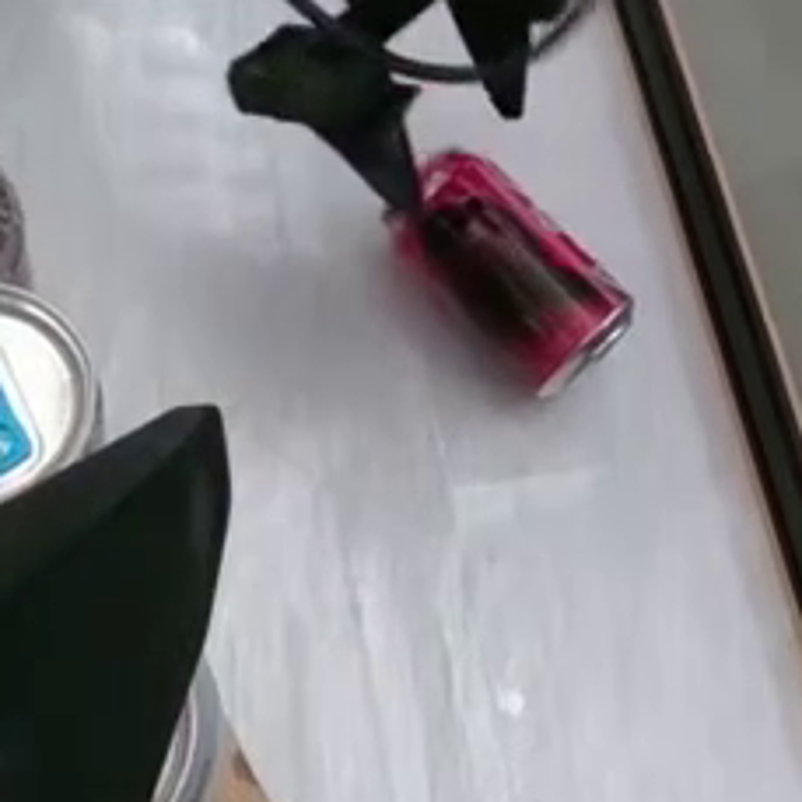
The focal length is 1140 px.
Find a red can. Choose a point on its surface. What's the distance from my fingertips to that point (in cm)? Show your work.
Where the fingertips would meet: at (591, 468), depth ≈ 10.9 cm
Red can: at (495, 257), depth ≈ 51.9 cm
Forward = object depth - fingertip depth = 51.9 - 10.9 = 41.0 cm
Right of the fingertips ≈ -0.4 cm
Down from the fingertips ≈ -2.6 cm
Total distance = √(forward² + right² + down²) = √(41.0² + (-0.4)² + (-2.6)²) = 41.1 cm
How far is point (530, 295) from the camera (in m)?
0.51
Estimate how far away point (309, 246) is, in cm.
57.3
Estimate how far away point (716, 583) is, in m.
0.54
